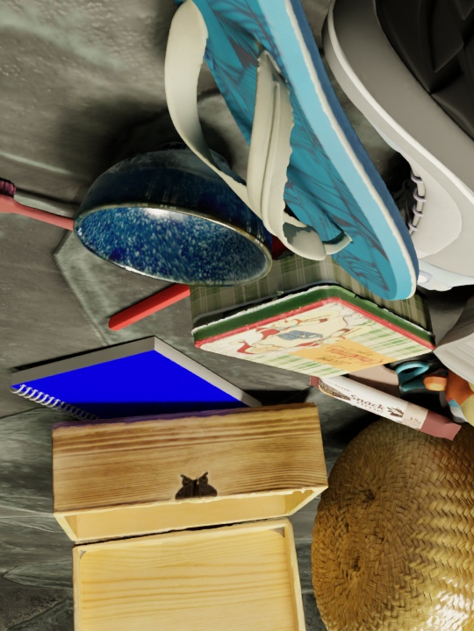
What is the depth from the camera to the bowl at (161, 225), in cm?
46.9
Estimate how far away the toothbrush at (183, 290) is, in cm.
62.1
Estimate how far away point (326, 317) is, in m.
0.58
